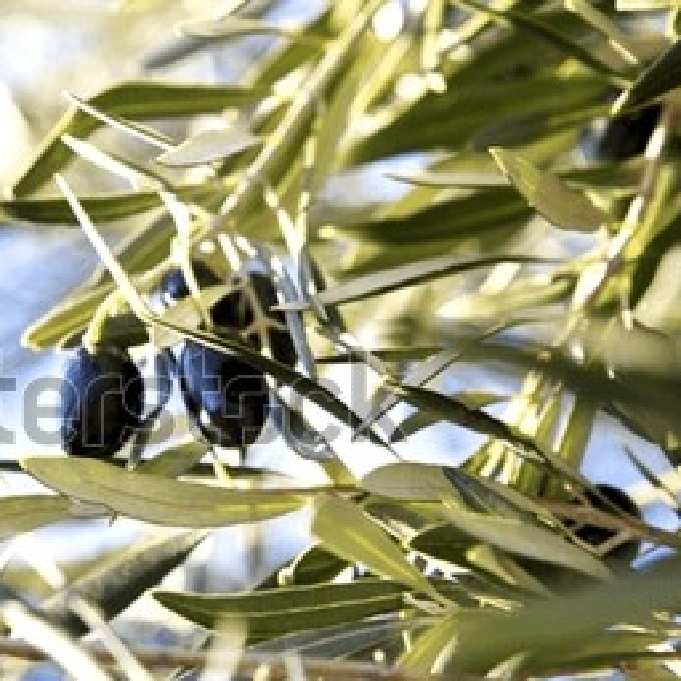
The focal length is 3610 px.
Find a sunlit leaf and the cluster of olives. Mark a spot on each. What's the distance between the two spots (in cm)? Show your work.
Sunlit leaf: pixel (160, 493), depth ≈ 65.1 cm
Cluster of olives: pixel (195, 368), depth ≈ 69.1 cm
Offset across the image ≈ 2.4 cm
Depth offset = 69.1 - 65.1 = 4.0 cm
Total distance = sqrt(offset across the image^2 + depth offset^2) = sqrt(2.4^2 + 4.0^2) = 4.7 cm
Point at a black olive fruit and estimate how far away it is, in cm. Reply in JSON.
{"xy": [99, 403], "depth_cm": 70.5}
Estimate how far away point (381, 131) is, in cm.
79.7
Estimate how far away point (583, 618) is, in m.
0.557
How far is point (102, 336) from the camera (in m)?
0.713
